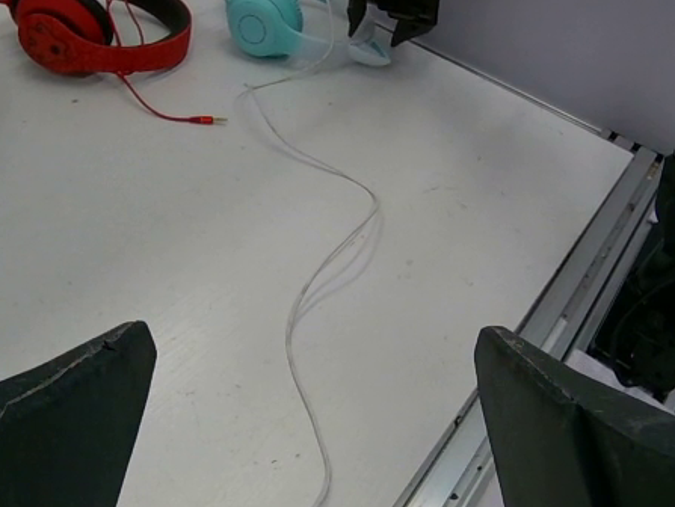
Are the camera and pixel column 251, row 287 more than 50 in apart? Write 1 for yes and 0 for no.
0
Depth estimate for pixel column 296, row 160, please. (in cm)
Approximately 59 cm.
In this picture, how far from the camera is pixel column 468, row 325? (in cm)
I'd say 49 cm.
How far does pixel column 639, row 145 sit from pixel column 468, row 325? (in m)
Approximately 0.41 m.
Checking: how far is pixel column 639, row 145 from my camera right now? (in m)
That's 0.73 m.
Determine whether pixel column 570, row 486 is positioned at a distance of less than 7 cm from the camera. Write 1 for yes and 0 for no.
0
